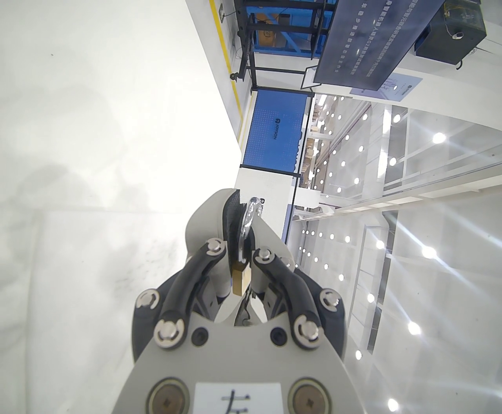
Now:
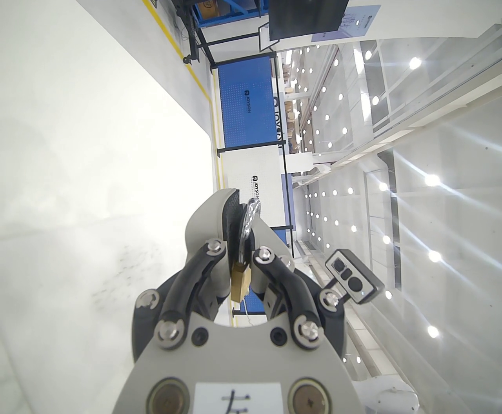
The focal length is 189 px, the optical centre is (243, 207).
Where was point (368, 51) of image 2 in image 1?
[398, 115]
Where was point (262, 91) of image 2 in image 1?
[291, 123]
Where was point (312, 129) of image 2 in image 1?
[326, 170]
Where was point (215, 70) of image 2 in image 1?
[255, 93]
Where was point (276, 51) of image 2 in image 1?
[315, 93]
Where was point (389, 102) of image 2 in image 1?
[405, 167]
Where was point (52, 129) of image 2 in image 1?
[140, 121]
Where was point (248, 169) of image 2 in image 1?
[257, 190]
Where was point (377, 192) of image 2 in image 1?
[372, 248]
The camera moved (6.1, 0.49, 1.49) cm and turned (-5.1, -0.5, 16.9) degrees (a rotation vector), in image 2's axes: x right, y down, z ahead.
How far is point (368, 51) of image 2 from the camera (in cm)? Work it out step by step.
Same point in image 1: (398, 115)
Lens distortion: too large to triangulate
Depth by eye ≈ 462.2 cm
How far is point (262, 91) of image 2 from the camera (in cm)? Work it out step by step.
Same point in image 1: (291, 123)
Lens distortion: small
Without the rotation = (291, 123) rotated by (5.1, 0.5, -16.9) degrees = (265, 91)
Shift in x = 265 - 262 = 3 px, too small to triangulate
Depth by eye ≈ 313.2 cm
